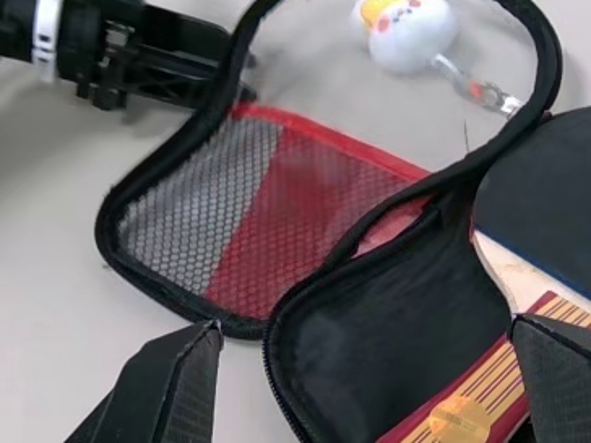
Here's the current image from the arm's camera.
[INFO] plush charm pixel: [408, 21]
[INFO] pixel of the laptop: No laptop visible.
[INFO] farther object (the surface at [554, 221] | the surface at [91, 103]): surface at [91, 103]
